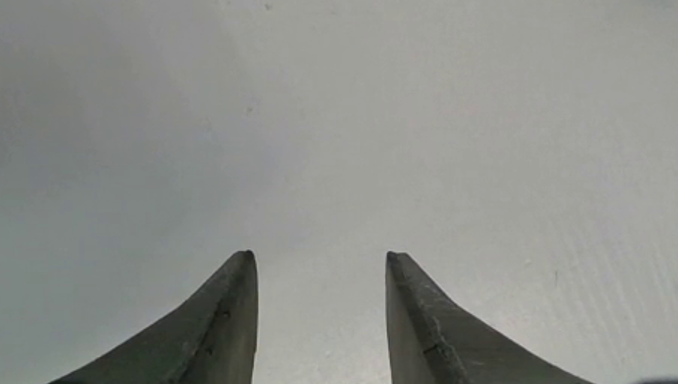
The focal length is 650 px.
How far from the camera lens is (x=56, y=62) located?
0.588 feet

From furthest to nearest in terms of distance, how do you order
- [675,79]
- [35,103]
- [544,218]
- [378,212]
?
1. [675,79]
2. [544,218]
3. [378,212]
4. [35,103]

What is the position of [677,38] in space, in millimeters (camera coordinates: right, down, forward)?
(134, -61, 256)

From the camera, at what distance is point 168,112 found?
189 mm

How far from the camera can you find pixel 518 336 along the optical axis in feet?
0.750

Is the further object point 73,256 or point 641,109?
point 641,109

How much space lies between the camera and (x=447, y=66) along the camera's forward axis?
22.1cm

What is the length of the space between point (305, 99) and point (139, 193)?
5.8cm

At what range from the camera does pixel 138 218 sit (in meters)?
0.186

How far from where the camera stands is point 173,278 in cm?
18.9

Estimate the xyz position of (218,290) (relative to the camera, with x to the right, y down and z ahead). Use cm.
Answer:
(-2.2, 1.8, 11.7)

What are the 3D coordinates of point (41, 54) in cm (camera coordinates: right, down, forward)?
(-8.3, -3.8, 17.8)

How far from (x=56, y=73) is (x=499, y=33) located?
0.481ft

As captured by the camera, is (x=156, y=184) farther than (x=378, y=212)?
No

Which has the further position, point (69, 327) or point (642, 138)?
point (642, 138)

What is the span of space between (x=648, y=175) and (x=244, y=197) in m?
0.158

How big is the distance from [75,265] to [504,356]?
134mm

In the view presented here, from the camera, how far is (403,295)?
11.4 centimetres

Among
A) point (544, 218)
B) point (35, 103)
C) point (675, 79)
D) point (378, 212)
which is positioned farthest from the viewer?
point (675, 79)

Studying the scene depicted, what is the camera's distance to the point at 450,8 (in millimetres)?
222

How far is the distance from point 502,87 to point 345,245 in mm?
80

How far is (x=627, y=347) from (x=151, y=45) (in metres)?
0.202

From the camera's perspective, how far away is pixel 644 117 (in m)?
0.249
